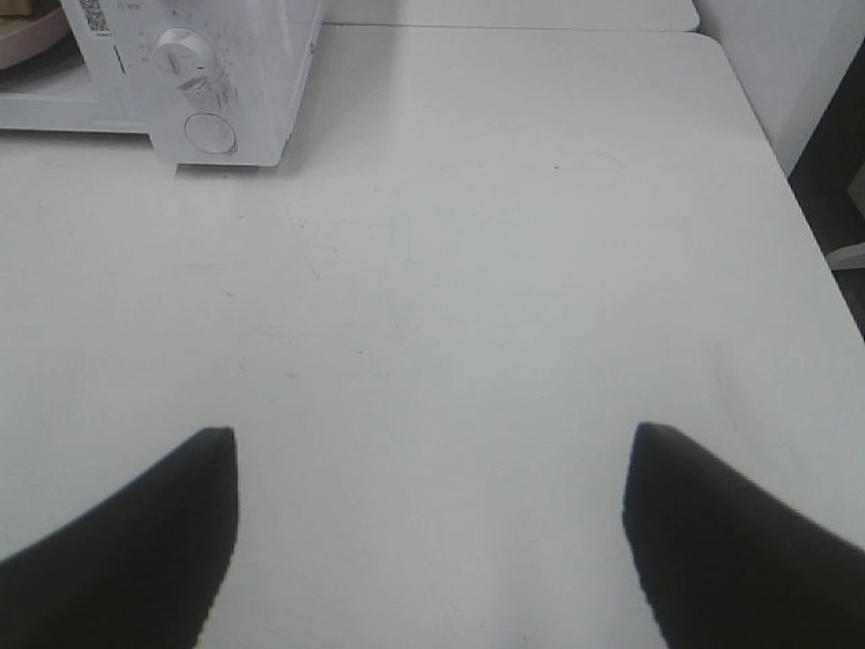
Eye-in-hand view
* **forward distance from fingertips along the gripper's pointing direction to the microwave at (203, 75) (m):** 0.37
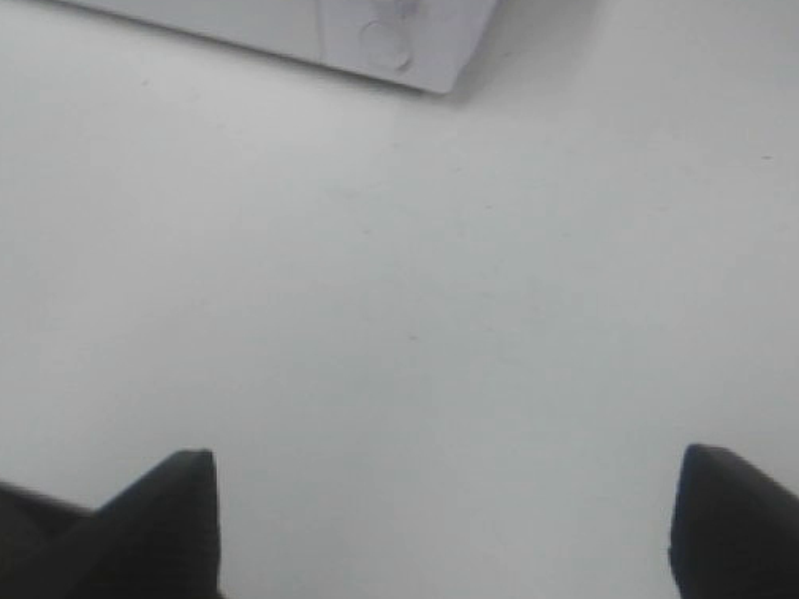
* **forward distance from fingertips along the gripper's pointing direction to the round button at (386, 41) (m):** 0.44
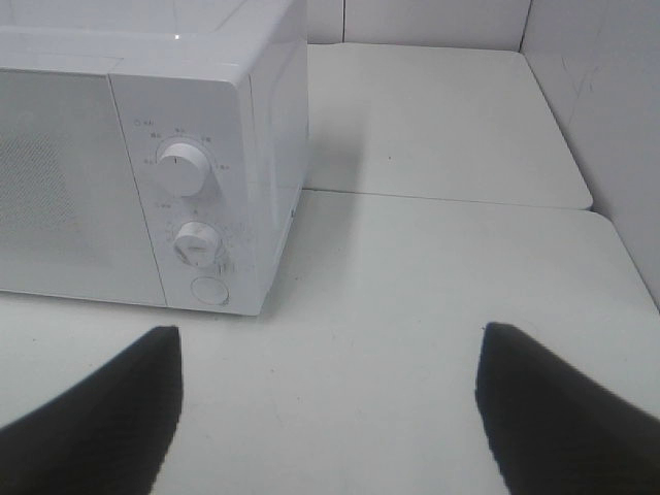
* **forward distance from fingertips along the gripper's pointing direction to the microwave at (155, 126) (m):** 0.28
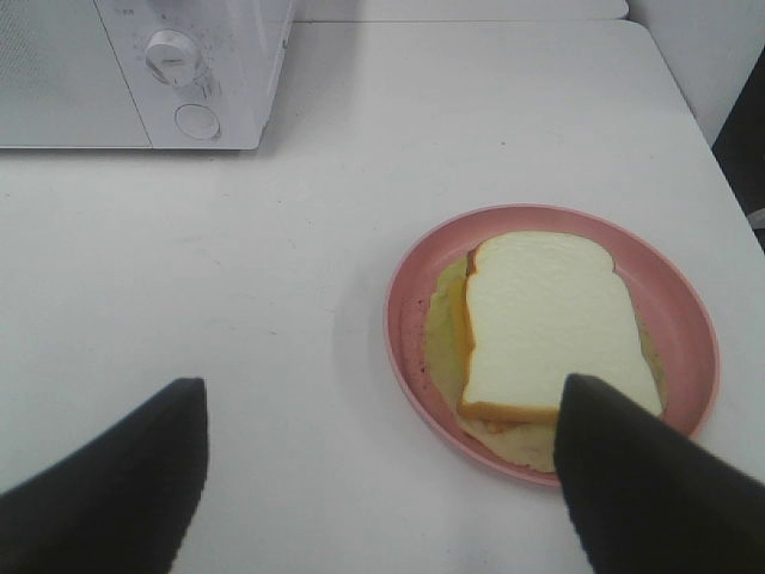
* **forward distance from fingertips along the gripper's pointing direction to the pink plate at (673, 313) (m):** 0.27
